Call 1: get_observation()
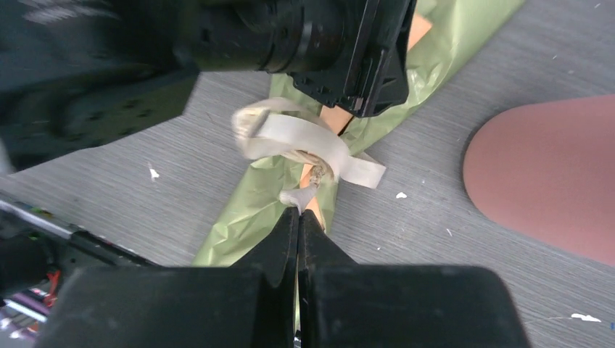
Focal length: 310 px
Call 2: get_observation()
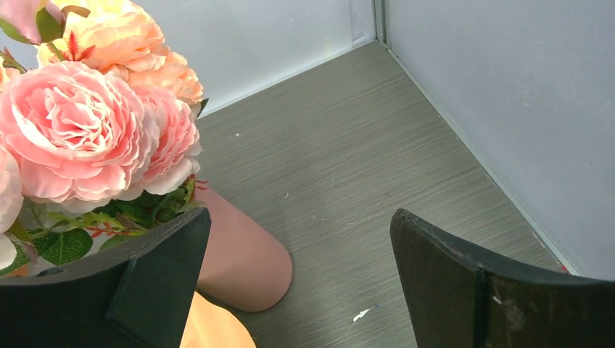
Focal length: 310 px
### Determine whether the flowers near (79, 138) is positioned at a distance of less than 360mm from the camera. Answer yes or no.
Yes

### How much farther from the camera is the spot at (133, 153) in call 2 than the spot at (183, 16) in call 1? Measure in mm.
39

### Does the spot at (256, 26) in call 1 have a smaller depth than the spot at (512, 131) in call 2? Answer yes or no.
Yes

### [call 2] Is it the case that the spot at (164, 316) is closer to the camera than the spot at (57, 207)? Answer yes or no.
Yes

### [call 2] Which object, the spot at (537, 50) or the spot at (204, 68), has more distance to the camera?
spot at (204, 68)

